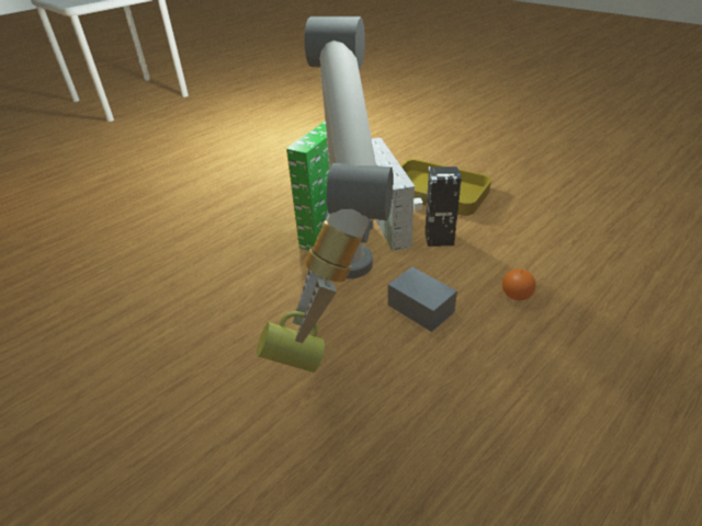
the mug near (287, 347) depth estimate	90 cm
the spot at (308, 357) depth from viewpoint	91 cm
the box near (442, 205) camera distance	132 cm
